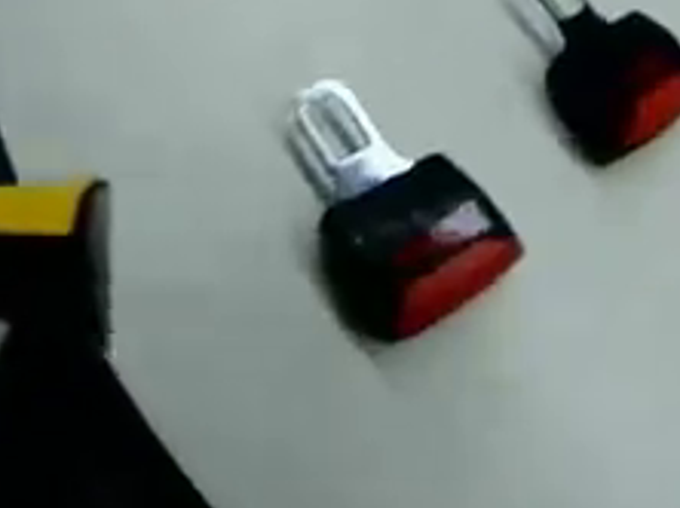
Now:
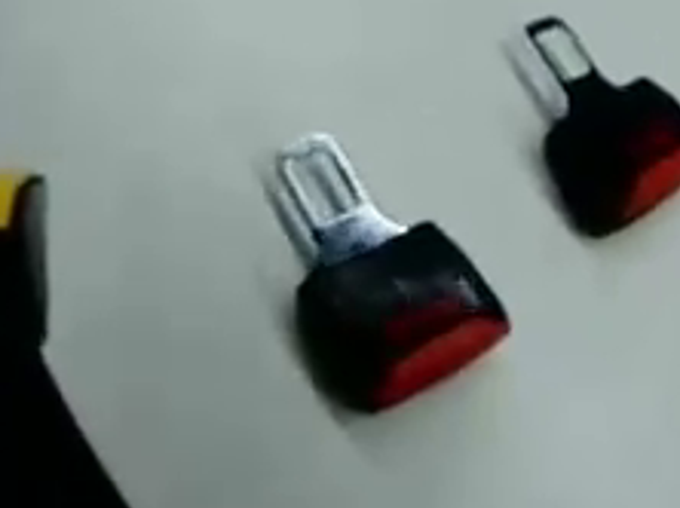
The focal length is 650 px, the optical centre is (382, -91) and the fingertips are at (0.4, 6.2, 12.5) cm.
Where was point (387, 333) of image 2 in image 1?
[405, 265]
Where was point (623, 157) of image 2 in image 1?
[620, 88]
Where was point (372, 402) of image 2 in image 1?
[393, 332]
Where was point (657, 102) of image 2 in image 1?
[649, 34]
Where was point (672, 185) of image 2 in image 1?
[671, 112]
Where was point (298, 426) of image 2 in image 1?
[326, 362]
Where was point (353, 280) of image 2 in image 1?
[370, 216]
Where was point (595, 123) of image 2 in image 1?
[590, 58]
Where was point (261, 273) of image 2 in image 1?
[282, 217]
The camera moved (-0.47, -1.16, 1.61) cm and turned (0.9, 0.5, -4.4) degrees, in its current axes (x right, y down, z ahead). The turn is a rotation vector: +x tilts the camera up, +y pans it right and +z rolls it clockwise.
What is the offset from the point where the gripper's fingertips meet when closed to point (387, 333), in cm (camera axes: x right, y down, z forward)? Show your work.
Match in image 1: (405, 265)
Lens distortion: too large to triangulate
Depth by eye ≈ 14.3 cm
Right of the camera ≈ 0.1 cm
Down from the camera ≈ 11.0 cm
From the fingertips = (right, down, depth) − fingertips = (0.1, 11.0, 14.3) − (0.4, 6.2, 12.5) = (-0.3, 4.8, 1.8) cm
Between the fingers? no
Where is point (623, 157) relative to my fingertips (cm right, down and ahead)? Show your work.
Match in image 1: (620, 88)
Lens distortion: too large to triangulate
Depth by eye ≈ 19.2 cm
Right of the camera ≈ 7.9 cm
Down from the camera ≈ 8.2 cm
From the fingertips = (right, down, depth) − fingertips = (7.9, 8.2, 19.2) − (0.4, 6.2, 12.5) = (7.5, 2.0, 6.7) cm
Between the fingers? no
